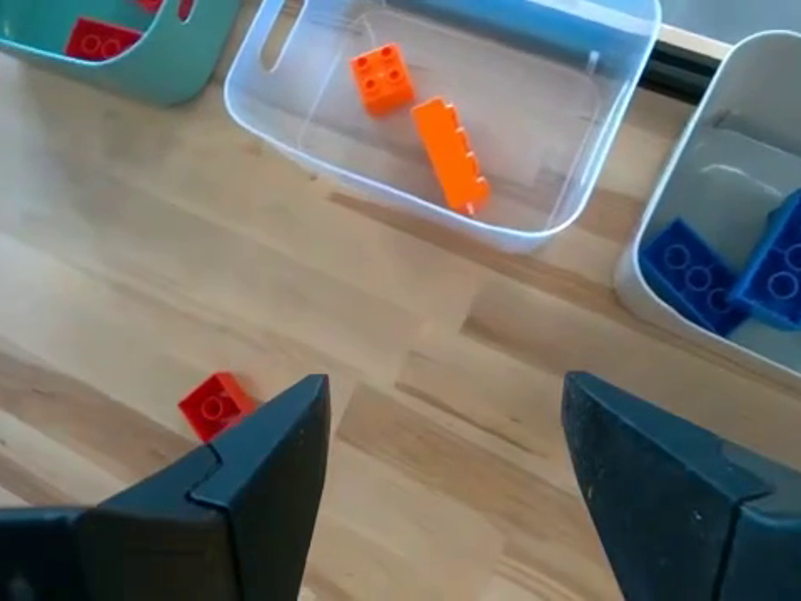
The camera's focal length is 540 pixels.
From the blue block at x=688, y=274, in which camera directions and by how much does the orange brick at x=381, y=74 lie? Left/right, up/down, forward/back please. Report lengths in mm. 168 millimeters left, 126 millimeters up, 42 millimeters forward.
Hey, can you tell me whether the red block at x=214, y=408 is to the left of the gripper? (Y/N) Y.
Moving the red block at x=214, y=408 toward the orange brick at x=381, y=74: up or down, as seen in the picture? Up.
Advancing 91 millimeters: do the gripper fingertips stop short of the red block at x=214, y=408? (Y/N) Y.
